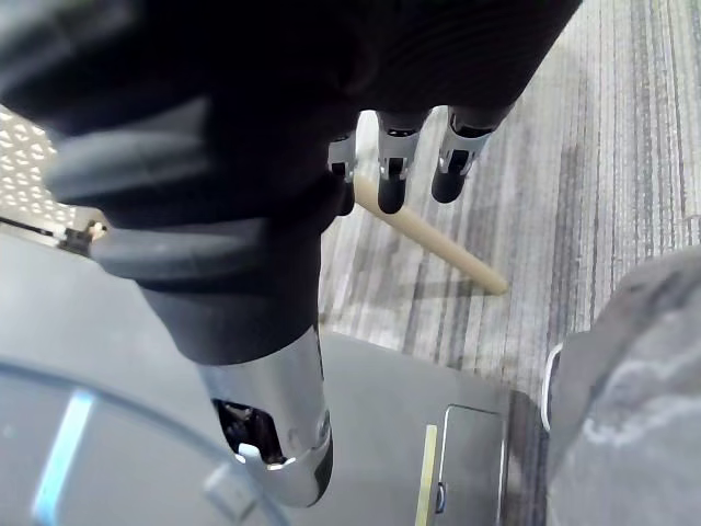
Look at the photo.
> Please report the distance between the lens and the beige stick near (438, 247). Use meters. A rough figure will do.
0.36
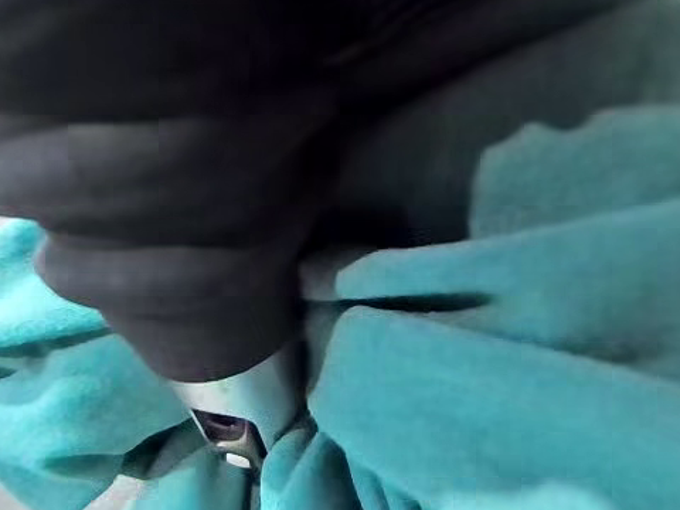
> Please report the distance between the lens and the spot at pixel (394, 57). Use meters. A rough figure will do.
0.06
